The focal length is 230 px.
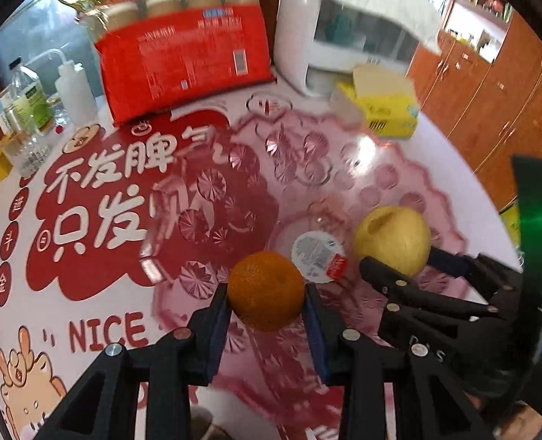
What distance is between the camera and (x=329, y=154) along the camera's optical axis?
0.246 m

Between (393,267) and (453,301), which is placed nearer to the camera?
(453,301)

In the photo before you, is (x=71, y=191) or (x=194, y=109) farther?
(x=194, y=109)

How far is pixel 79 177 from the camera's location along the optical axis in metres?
0.237

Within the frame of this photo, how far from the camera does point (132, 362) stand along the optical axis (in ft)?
0.196

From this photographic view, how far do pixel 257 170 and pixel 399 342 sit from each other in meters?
0.192

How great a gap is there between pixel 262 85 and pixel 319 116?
219 millimetres

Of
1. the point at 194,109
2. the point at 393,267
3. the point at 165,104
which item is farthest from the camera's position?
the point at 194,109

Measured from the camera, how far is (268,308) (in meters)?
0.096

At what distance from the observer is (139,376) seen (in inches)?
2.29

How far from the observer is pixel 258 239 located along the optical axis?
0.217 meters

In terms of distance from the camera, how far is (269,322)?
0.098 m

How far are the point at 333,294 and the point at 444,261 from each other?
0.106m

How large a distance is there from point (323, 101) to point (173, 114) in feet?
0.858

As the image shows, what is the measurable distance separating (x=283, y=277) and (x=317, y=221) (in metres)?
0.146

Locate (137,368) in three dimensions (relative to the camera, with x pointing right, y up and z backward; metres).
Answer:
(-0.045, -0.050, -0.058)

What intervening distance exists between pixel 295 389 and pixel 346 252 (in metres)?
0.138

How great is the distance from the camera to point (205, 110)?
1.072ft

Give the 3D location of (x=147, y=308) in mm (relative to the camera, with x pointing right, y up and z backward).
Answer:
(-108, -76, -173)

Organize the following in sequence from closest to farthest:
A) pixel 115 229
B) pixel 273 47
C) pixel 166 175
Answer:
pixel 115 229, pixel 166 175, pixel 273 47

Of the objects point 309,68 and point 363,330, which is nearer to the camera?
point 363,330

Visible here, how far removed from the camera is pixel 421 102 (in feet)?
4.852

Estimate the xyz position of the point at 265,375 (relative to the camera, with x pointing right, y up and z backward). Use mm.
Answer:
(-3, -93, -117)
